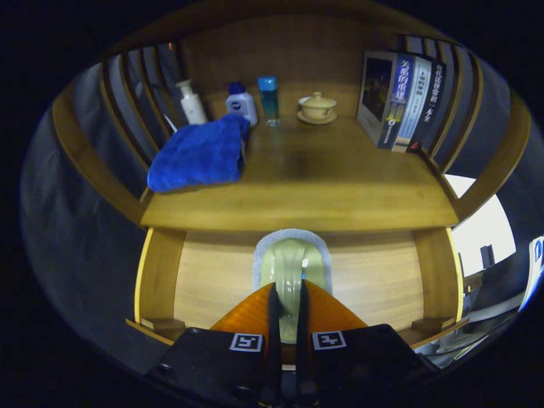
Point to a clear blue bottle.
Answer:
[268,101]

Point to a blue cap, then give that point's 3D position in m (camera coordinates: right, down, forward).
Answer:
(237, 88), at (-0.090, -0.312, 0.340)

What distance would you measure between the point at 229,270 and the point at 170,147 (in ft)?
0.966

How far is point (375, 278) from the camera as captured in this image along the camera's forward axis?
25.4 cm

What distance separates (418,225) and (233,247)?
1.045 feet

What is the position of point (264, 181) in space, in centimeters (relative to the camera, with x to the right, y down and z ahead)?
(-1.2, -4.1, 28.9)

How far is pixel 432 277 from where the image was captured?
0.198 metres

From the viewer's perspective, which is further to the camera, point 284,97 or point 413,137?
point 284,97

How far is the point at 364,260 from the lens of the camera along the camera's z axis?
27.8 centimetres

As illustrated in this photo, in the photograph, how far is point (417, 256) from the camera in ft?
0.841

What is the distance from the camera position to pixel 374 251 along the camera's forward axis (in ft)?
0.930

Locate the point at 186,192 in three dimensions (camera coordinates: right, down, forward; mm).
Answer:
(-151, -24, 297)

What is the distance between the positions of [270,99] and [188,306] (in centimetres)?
52.9

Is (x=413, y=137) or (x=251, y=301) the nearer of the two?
(x=251, y=301)

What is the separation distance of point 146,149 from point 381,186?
447mm

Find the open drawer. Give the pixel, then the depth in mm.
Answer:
[374, 278], 255 mm

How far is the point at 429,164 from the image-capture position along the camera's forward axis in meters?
0.251

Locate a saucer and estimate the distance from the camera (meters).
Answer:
[313,122], 0.377 meters

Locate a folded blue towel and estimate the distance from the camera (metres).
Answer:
(199, 153), 0.281 metres

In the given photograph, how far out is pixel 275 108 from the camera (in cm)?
37.4

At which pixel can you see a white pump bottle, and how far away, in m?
(190, 103), 0.352 m

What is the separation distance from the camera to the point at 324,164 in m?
0.297

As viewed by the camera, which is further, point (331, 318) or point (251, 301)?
point (251, 301)
